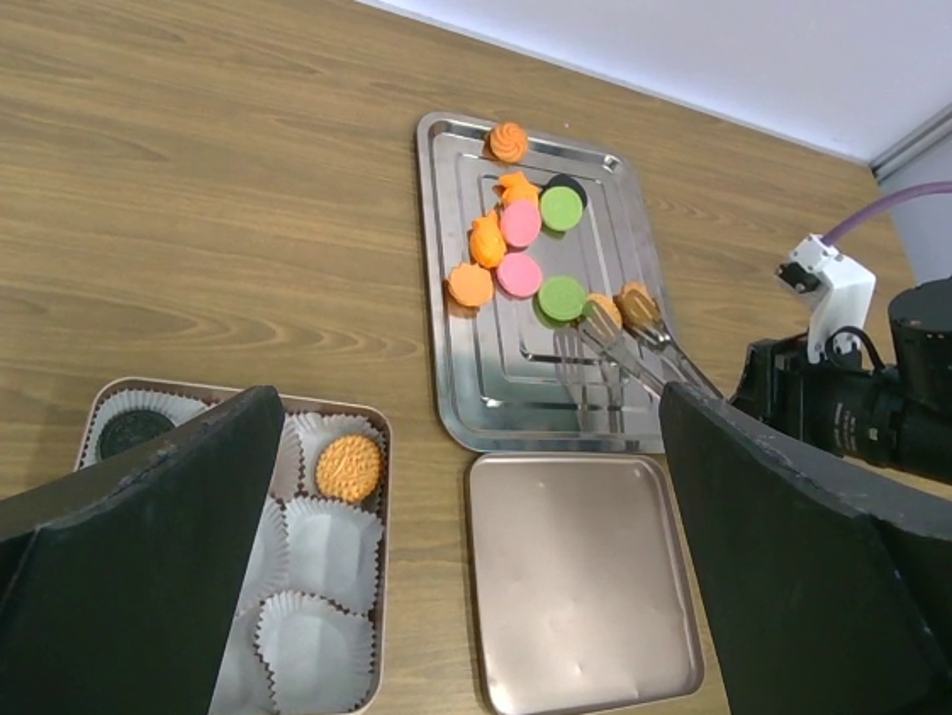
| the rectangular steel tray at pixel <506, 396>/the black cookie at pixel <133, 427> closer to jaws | black cookie |
